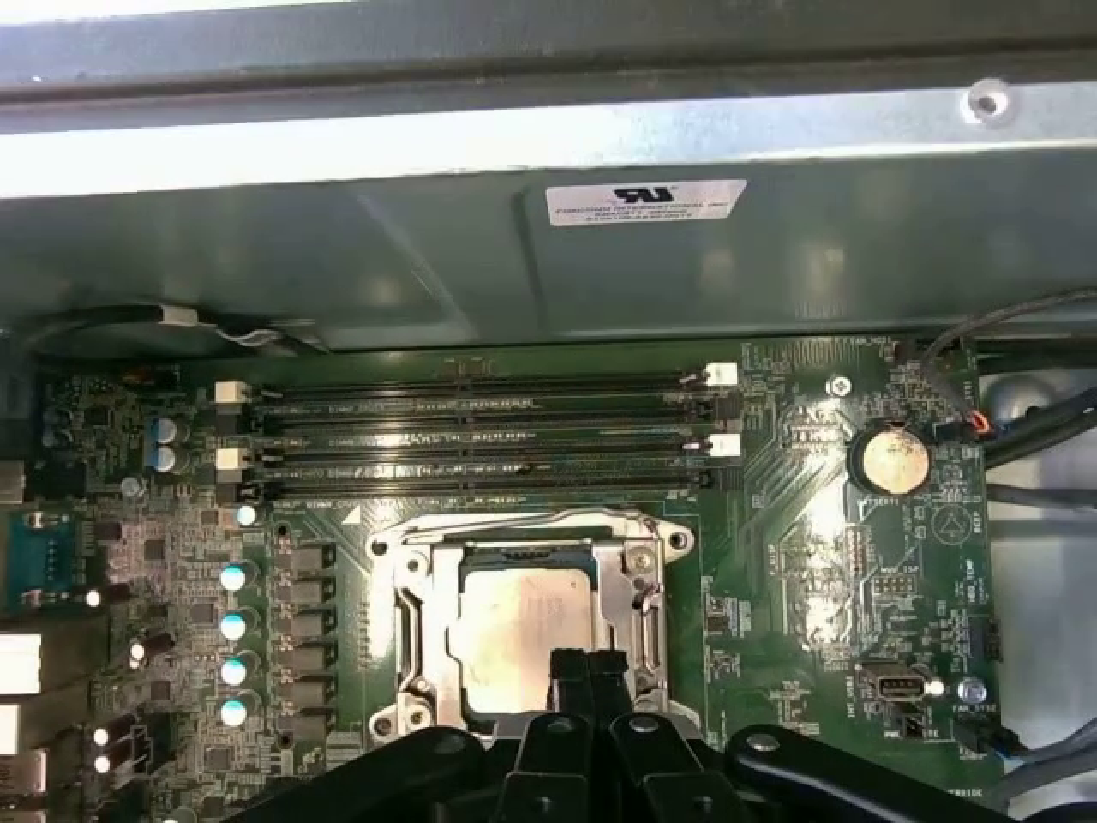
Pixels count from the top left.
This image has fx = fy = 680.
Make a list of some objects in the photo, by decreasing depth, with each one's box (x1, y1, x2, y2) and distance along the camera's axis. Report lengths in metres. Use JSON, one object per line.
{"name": "black cable", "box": [986, 484, 1097, 509], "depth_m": 0.221}
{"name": "black cable", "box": [984, 412, 1097, 470], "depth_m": 0.220}
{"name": "black memory slot", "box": [267, 372, 708, 403], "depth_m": 0.215}
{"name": "cylindrical capacitor", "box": [151, 417, 190, 446], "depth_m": 0.213}
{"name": "cylindrical capacitor", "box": [84, 583, 132, 609], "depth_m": 0.213}
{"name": "cylindrical capacitor", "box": [235, 504, 259, 528], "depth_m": 0.211}
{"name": "black cable", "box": [920, 288, 1097, 420], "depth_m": 0.211}
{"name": "cylindrical capacitor", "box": [219, 650, 261, 688], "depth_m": 0.210}
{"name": "cylindrical capacitor", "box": [93, 713, 137, 748], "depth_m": 0.210}
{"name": "green motherboard", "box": [41, 336, 1001, 820], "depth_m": 0.210}
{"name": "cylindrical capacitor", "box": [93, 739, 134, 775], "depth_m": 0.210}
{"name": "cylindrical capacitor", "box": [219, 559, 259, 592], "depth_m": 0.210}
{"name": "cylindrical capacitor", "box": [219, 607, 257, 641], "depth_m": 0.209}
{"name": "cylindrical capacitor", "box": [219, 689, 259, 727], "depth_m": 0.207}
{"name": "cylindrical capacitor", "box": [129, 631, 175, 664], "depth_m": 0.206}

